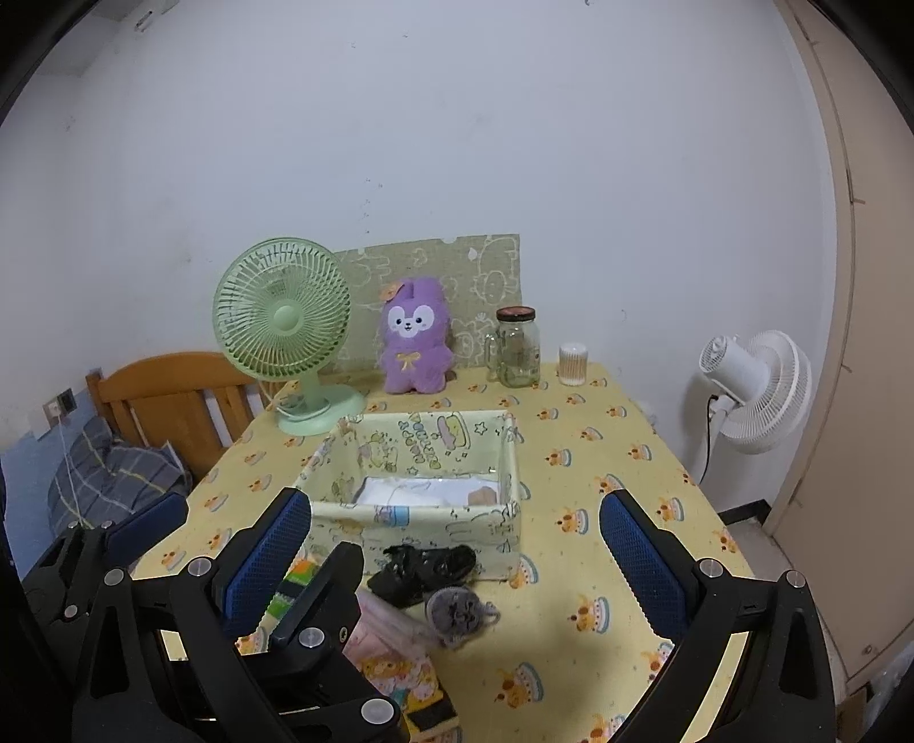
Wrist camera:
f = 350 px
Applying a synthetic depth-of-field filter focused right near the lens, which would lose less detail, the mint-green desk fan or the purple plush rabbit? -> the mint-green desk fan
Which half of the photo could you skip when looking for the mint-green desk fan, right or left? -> right
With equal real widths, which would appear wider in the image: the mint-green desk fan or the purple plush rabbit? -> the mint-green desk fan
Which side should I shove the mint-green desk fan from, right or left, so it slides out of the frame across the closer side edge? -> right
